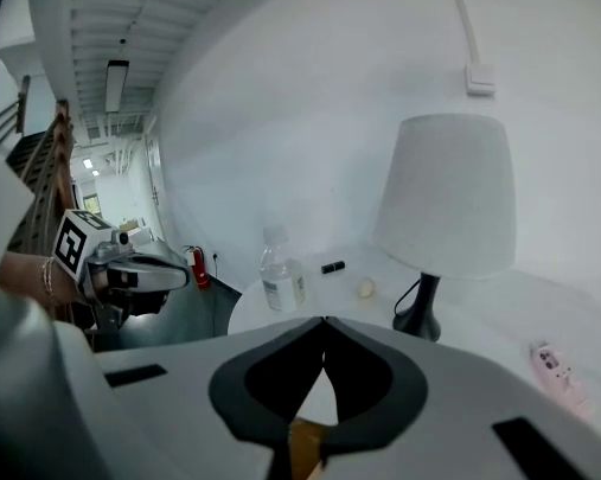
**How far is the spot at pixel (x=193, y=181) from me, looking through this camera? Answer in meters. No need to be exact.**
1.42 meters

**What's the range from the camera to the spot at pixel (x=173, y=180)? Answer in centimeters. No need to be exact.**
175 centimeters

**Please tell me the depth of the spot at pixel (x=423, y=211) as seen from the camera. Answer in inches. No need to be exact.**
6 inches

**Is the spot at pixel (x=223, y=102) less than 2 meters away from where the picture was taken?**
Yep

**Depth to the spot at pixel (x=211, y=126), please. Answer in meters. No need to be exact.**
1.04 meters

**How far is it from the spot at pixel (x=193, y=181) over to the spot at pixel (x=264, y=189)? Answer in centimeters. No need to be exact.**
92 centimeters

